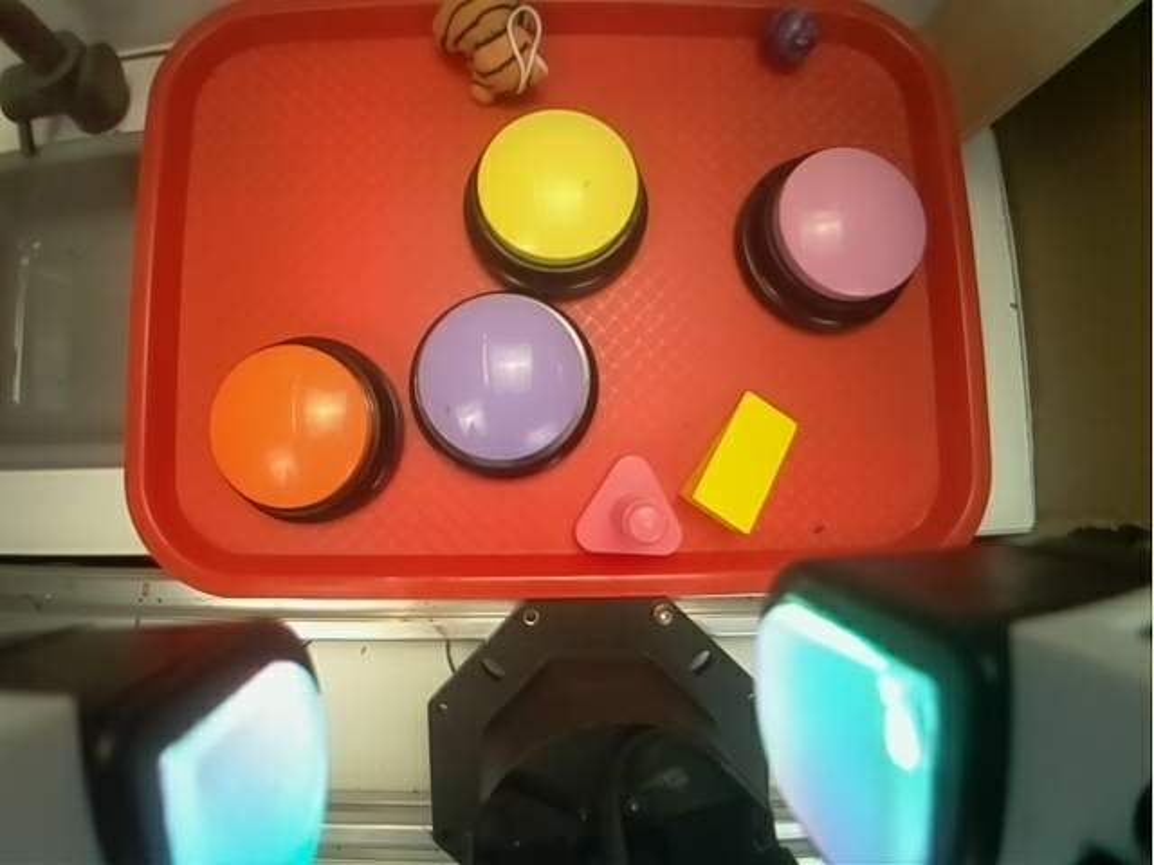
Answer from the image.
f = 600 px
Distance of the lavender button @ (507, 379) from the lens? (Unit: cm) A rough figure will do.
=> Approximately 25 cm.
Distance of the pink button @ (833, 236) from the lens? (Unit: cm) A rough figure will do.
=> Approximately 26 cm.
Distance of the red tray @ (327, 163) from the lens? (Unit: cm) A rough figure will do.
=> Approximately 29 cm.
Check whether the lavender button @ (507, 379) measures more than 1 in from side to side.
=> Yes.
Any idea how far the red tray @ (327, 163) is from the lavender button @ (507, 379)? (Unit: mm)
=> Approximately 150 mm.
